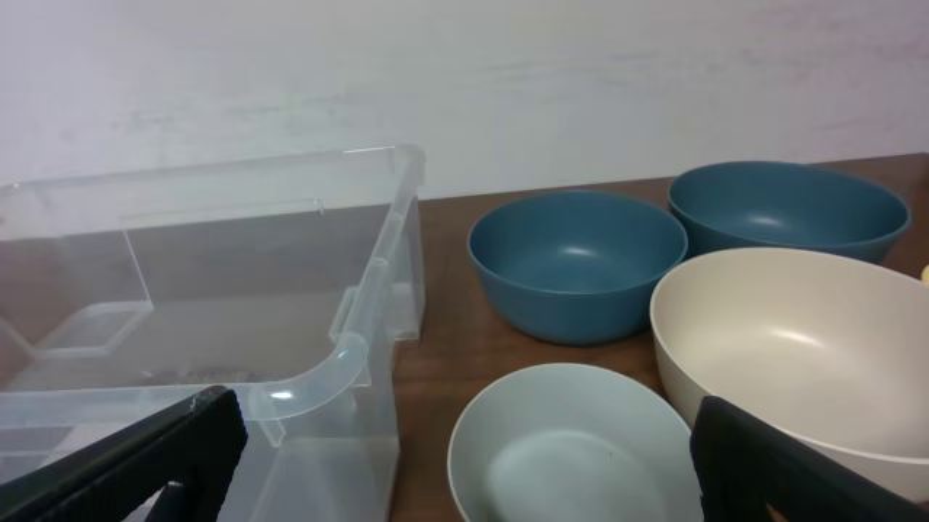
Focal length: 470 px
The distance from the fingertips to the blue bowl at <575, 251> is 37.1 centimeters.
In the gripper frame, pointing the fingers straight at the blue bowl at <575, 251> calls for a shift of 10.7 centimeters right and 10.8 centimeters down.
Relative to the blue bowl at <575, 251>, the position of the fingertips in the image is lower.
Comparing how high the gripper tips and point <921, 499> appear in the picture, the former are higher.
